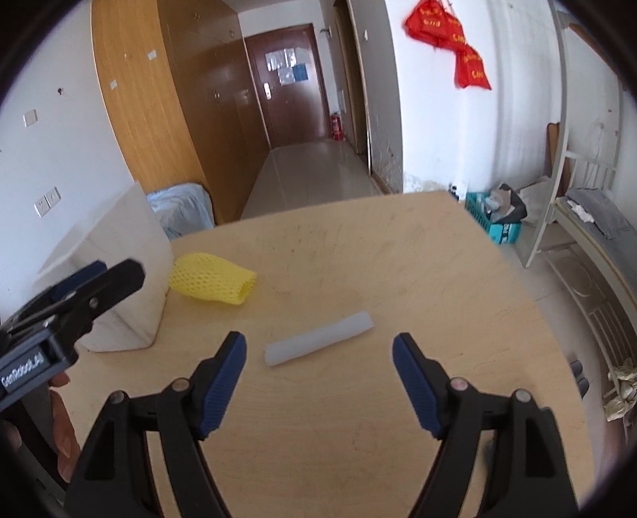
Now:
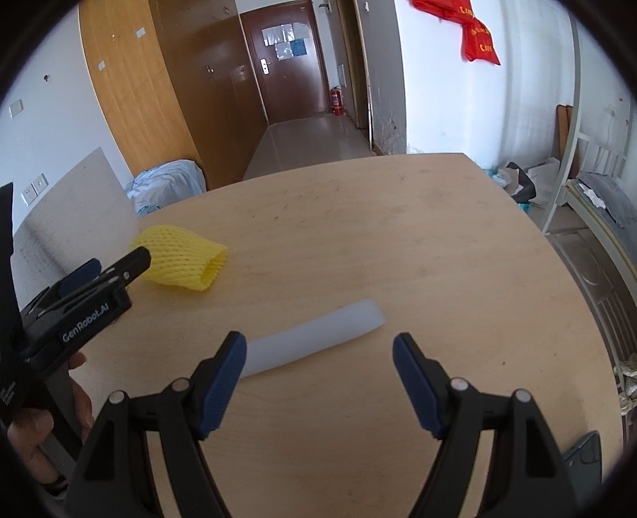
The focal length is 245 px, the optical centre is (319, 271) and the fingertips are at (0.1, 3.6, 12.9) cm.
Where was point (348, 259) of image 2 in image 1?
[350, 282]
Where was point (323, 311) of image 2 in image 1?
[331, 320]
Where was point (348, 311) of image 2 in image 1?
[350, 319]
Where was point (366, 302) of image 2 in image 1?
[362, 313]
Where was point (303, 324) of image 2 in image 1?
[317, 329]
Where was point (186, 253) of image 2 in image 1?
[222, 276]
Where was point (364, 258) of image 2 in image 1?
[362, 281]
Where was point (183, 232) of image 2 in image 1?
[217, 260]
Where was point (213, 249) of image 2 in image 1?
[246, 274]
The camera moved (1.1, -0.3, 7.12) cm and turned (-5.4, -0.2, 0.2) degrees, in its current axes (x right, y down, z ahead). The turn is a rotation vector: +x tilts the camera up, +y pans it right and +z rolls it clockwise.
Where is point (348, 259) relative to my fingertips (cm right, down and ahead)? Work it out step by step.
Match in image 1: (350, 282)
Lens distortion: small
Corrected for the turn = (350, 282) rotated by (5.4, 0.2, -0.2) degrees = (351, 259)
Disparity in x = 351 - 348 = 3 px, too small to triangulate
Depth by eye ≈ 19.8 cm
Right of the camera = (x - centre x) · depth / focal length = (348 - 319) · 19.8 / 245 = 2.3 cm
Down from the camera = (y - centre y) · depth / focal length = (259 - 271) · 19.8 / 245 = -1.0 cm
Offset = (right, down, depth) - fingertips = (2.3, -1.0, 19.8) - (0.1, 3.6, 12.9) = (2.2, -4.6, 6.9) cm
If I closed now, would that point be between the fingertips? no
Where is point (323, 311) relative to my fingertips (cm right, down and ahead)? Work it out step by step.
Match in image 1: (331, 320)
Lens distortion: too large to triangulate
Depth by eye ≈ 17.1 cm
Right of the camera = (x - centre x) · depth / focal length = (323 - 319) · 17.1 / 245 = 0.3 cm
Down from the camera = (y - centre y) · depth / focal length = (311 - 271) · 17.1 / 245 = 2.8 cm
Offset = (right, down, depth) - fingertips = (0.3, 2.8, 17.1) - (0.1, 3.6, 12.9) = (0.2, -0.8, 4.2) cm
If I closed now, would that point be between the fingertips? no
